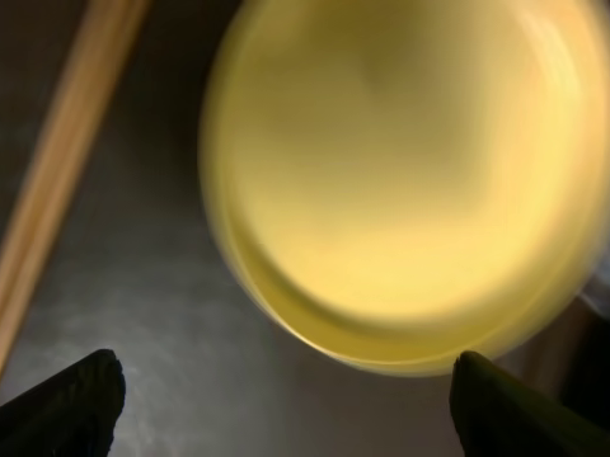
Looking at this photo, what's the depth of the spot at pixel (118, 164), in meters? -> Close to 0.158 meters.
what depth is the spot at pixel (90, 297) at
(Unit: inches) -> About 6.5 inches from the camera.
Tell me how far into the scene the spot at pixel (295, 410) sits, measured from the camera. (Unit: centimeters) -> About 20.0 centimeters.
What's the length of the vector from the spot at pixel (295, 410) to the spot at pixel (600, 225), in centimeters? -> roughly 17.6 centimeters
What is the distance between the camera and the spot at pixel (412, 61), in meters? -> Depth: 0.181 meters.
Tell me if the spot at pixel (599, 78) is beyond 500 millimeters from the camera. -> no
